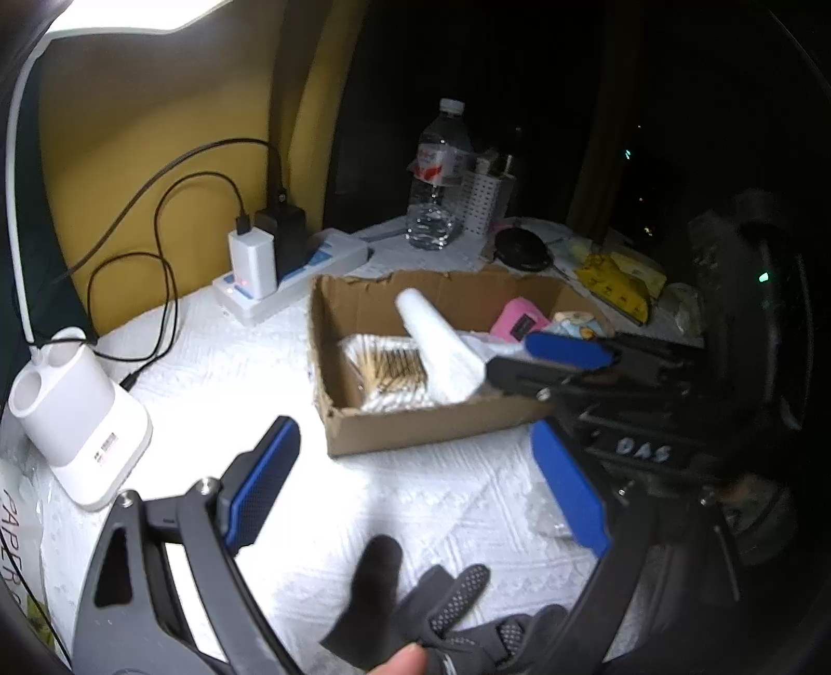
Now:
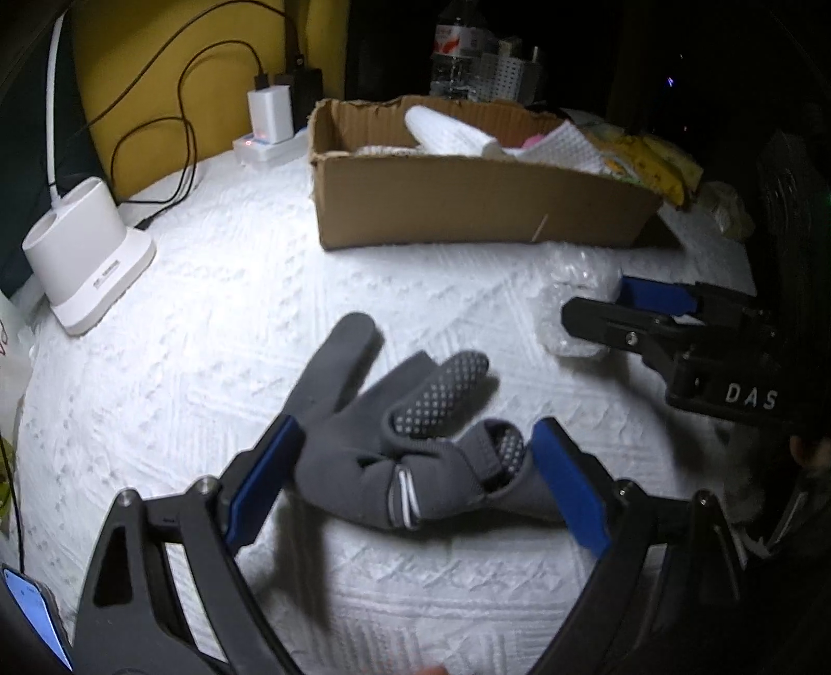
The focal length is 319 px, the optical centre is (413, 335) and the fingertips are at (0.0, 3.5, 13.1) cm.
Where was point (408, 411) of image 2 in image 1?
[439, 617]
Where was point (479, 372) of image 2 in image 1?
[483, 581]
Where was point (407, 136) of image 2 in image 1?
[398, 320]
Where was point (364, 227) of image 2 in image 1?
[368, 442]
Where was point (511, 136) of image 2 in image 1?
[493, 301]
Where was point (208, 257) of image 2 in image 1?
[209, 445]
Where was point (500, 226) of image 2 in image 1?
[484, 425]
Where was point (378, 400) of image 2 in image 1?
[412, 605]
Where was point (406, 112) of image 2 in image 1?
[398, 296]
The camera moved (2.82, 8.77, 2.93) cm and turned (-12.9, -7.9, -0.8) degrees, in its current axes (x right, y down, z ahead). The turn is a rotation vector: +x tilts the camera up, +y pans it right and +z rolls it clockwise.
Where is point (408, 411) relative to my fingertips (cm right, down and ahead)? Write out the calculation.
In image 1: (439, 617)
Lens distortion: too large to triangulate
Estimated depth ≈ 11.5 cm
Right of the camera = (x - centre x) · depth / focal length = (408 - 413) · 11.5 / 319 = -0.2 cm
Down from the camera = (y - centre y) · depth / focal length = (411 - 335) · 11.5 / 319 = 2.7 cm
From the fingertips = (right, down, depth) - fingertips = (-0.2, 2.7, 11.5) - (0.0, 3.5, 13.1) = (-0.2, -0.8, -1.6) cm
Between the fingers? maybe
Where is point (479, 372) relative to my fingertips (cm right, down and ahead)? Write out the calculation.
In image 1: (483, 581)
Lens distortion: too large to triangulate
Estimated depth ≈ 13.0 cm
Right of the camera = (x - centre x) · depth / focal length = (479 - 413) · 13.0 / 319 = 2.7 cm
Down from the camera = (y - centre y) · depth / focal length = (372 - 335) · 13.0 / 319 = 1.5 cm
From the fingertips = (right, down, depth) - fingertips = (2.7, 1.5, 13.0) - (0.0, 3.5, 13.1) = (2.7, -2.0, -0.1) cm
Between the fingers? no
